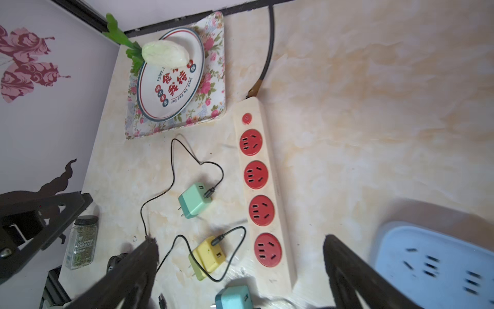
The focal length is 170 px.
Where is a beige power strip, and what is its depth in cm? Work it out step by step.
Location: (270, 240)
Edge pixels: (245, 200), (280, 194)
Apparent span = sqrt((280 - 245)^2 + (200 - 194)^2) = 36 px
Actual span ≈ 5.0 cm
Depth = focal length * actual span / apparent span = 170 * 5.0 / 36 = 23.6 cm
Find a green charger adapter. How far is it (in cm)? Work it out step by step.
Location: (194, 200)
Edge pixels: (187, 189), (204, 209)
Apparent span = sqrt((204 - 187)^2 + (209 - 189)^2) = 26 px
Actual span ≈ 4.3 cm
Depth = focal length * actual span / apparent span = 170 * 4.3 / 26 = 28.1 cm
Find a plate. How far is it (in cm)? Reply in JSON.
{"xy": [167, 87], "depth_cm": 39.6}
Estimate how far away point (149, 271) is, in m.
0.088
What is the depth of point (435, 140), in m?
0.191
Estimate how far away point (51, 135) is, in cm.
50.0
